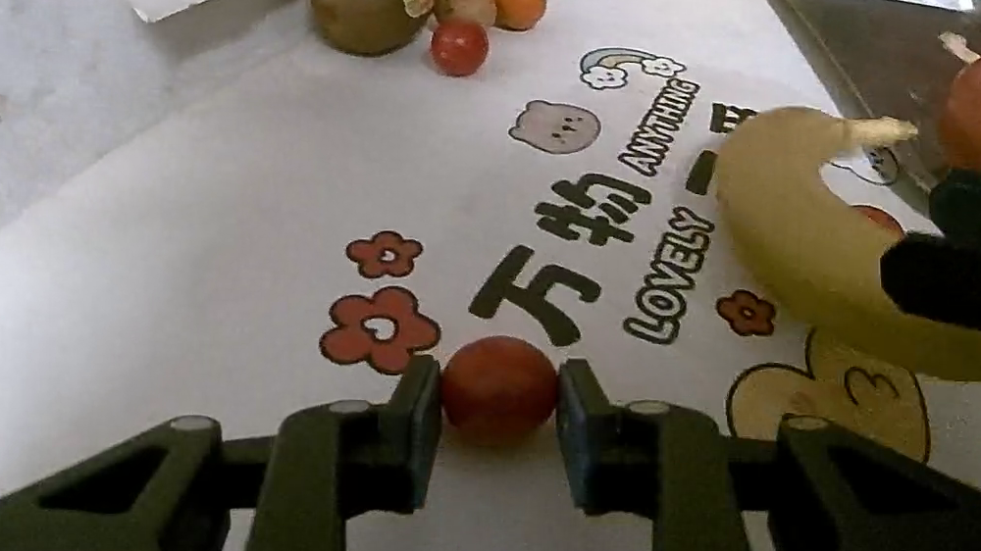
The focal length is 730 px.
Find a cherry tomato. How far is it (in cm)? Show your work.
Pixel: (499, 381)
Endpoints: (499, 336), (499, 444)
Size in the image = 444 - 336 = 108 px
Real size ≈ 2.3 cm
Distance = focal length × real size / size in the image = 730 × 2.3 / 108 = 15.5 cm
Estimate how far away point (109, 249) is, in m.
0.20
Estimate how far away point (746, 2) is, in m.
0.43
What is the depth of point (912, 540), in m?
0.06
